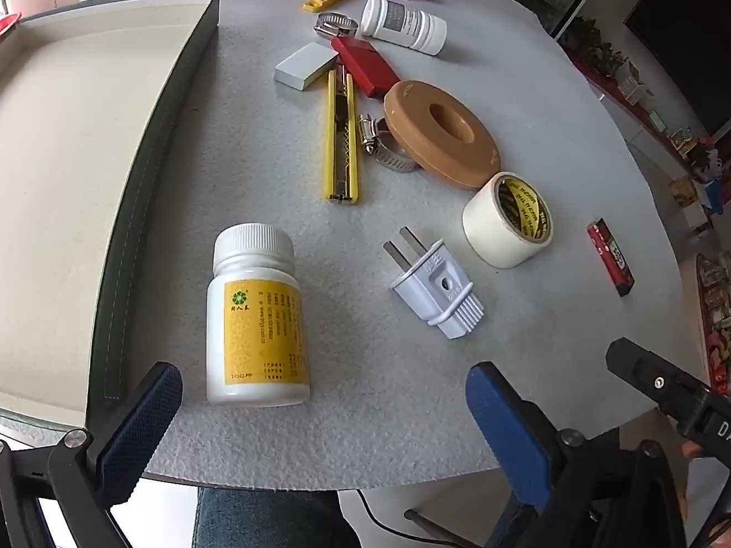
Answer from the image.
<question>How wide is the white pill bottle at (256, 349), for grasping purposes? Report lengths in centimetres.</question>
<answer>My estimate is 3.2 cm.</answer>
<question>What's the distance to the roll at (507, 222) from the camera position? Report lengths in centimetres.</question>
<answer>The camera is 15.2 cm from the roll at (507, 222).</answer>
